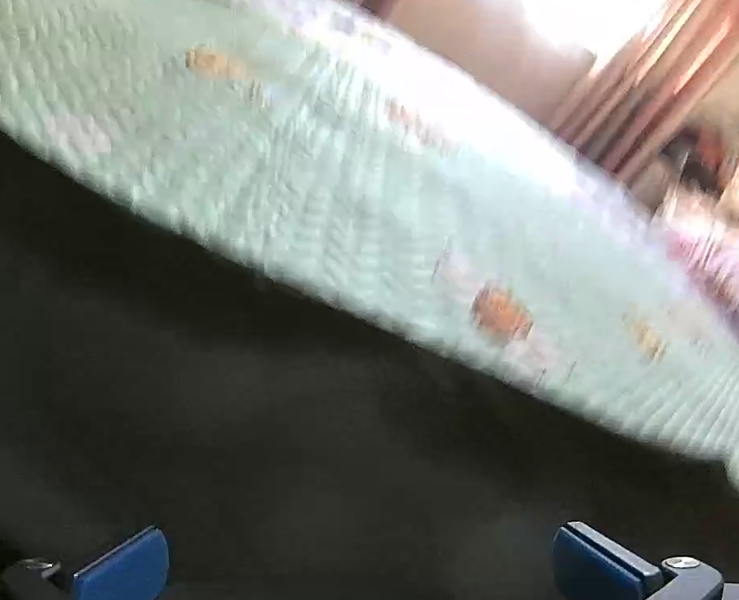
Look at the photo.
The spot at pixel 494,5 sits 90.8 in from the camera.
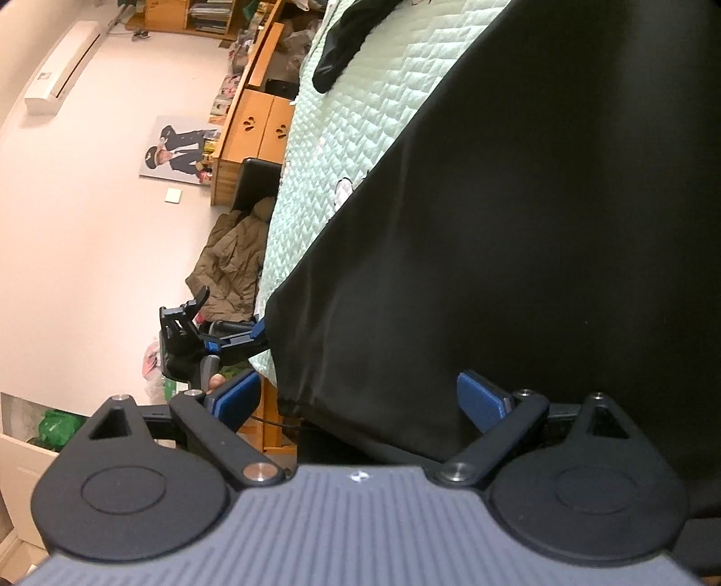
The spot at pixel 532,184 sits 5.2 in from the camera.
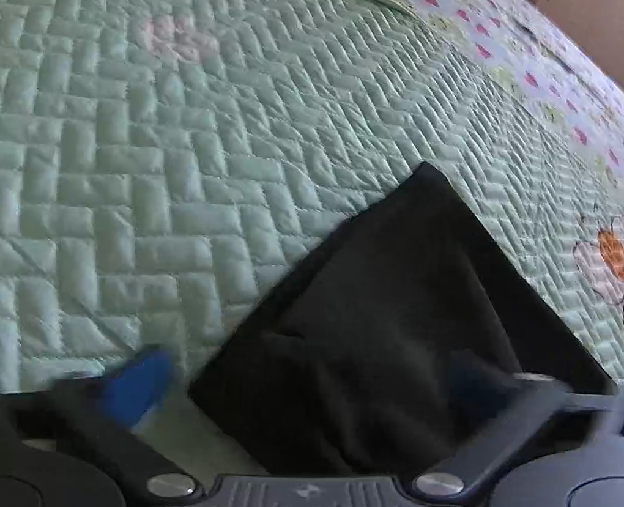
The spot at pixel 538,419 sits 3.0 in from the camera.
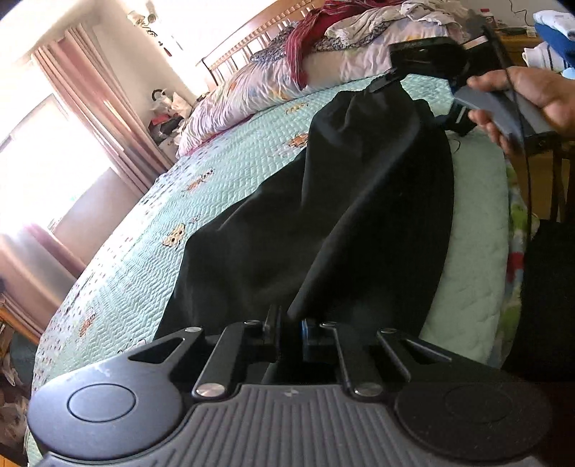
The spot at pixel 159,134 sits 83.1 in from the camera.
